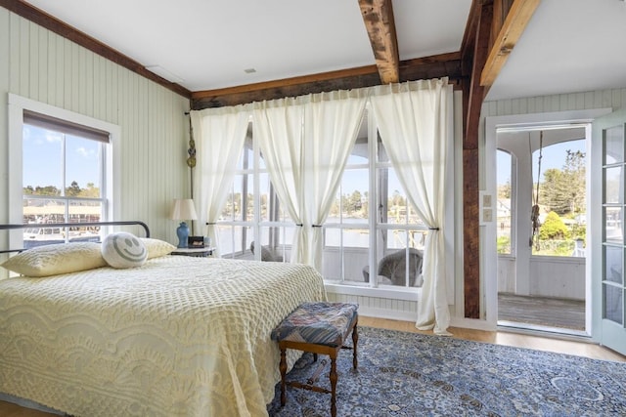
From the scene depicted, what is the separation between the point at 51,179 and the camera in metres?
2.76

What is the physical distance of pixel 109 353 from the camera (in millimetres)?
1553

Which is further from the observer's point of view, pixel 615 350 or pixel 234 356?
pixel 615 350

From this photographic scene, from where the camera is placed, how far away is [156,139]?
149 inches

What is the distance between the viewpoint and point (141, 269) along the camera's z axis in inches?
97.8

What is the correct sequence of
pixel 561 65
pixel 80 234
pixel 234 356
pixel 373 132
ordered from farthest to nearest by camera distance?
1. pixel 373 132
2. pixel 80 234
3. pixel 561 65
4. pixel 234 356

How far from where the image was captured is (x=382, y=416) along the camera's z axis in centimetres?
183

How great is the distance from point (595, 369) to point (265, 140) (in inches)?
144

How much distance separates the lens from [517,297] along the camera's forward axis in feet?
15.4

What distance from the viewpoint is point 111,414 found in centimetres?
156

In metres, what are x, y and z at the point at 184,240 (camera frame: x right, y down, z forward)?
(-1.50, 0.38, 3.73)

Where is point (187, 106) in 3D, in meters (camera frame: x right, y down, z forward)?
(-1.67, -1.35, 4.27)

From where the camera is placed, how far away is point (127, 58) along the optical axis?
3.32 meters

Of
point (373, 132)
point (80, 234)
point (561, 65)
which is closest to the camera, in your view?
point (561, 65)

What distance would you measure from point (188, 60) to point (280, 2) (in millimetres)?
1406

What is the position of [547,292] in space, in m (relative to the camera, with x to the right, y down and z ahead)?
(3.42, 1.23, 4.68)

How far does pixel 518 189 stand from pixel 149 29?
5.19 meters

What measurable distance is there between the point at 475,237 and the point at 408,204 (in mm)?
733

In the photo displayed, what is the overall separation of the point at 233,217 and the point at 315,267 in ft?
4.44

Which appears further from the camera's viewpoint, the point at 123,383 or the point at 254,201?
the point at 254,201

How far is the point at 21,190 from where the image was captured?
97.5 inches

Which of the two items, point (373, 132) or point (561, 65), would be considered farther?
point (373, 132)

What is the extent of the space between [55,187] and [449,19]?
363 centimetres
